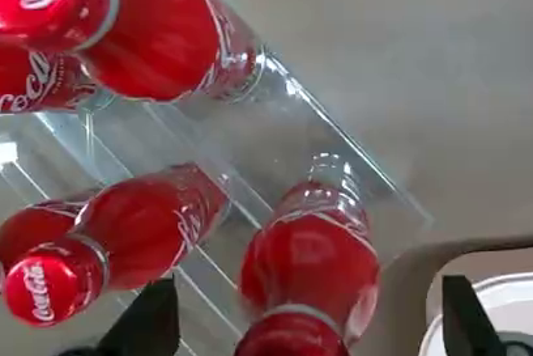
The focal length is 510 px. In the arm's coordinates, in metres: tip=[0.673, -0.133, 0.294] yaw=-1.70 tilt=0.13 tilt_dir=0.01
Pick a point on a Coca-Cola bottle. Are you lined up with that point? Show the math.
Coca-Cola bottle: at (301, 314)
Going straight down, the gripper lands at: (313, 284)
Offset right in the image ≈ -0.001 m
Offset up in the image ≈ 0.005 m (measured in the arm's xy plane; from this camera angle, the point appears below the landing spot)
Image right, in the arm's axes = (cos(yaw), sin(yaw)) = (cos(-1.70), sin(-1.70)) = (-0.129, -0.992)
Image up, in the arm's axes = (-sin(yaw), cos(yaw)) = (0.992, -0.129)
Move = offset right × image right + offset up × image up = -0.001 × (-0.129, -0.992) + 0.005 × (0.992, -0.129) = (0.005, 0.000) m
Goal = tip + move = (0.673, -0.133) + (0.005, 0.000) = (0.678, -0.133) m
Distance to move = √(0.005² + 0.000²) = 0.005 m
Lined up (within 0.02 m)? 0.005 < 0.02, so yes
